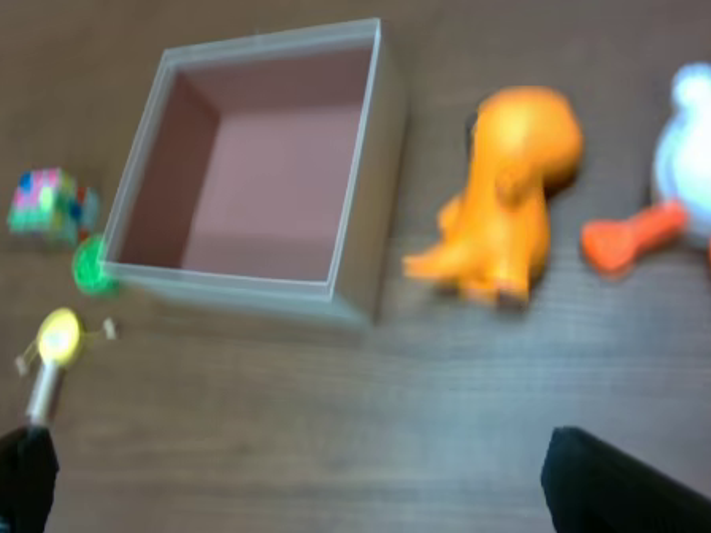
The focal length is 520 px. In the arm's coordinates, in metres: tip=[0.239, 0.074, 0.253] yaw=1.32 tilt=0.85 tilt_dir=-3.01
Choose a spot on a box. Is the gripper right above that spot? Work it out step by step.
Box: pixel (249, 222)
Spot straight below the gripper: (457, 456)
Gap right in the image ~ -0.156 m
Gap up in the image ~ 0.189 m
Image right, in the arm's axes = (cos(yaw), sin(yaw)) = (cos(1.32), sin(1.32)) = (0.248, 0.969)
Image up, in the arm's axes = (-sin(yaw), cos(yaw)) = (-0.969, 0.248)
Move = gap right * image right + gap up * image up = -0.156 * (0.248, 0.969) + 0.189 * (-0.969, 0.248) = (-0.222, -0.104) m
Goal = tip + move = (0.239, 0.074) + (-0.222, -0.104) = (0.017, -0.030) m
Length of the move = sqrt((-0.222)**2 + (-0.104)**2) = 0.245 m
Lined up (within 0.02 m)? 0.245 >= 0.02, so no
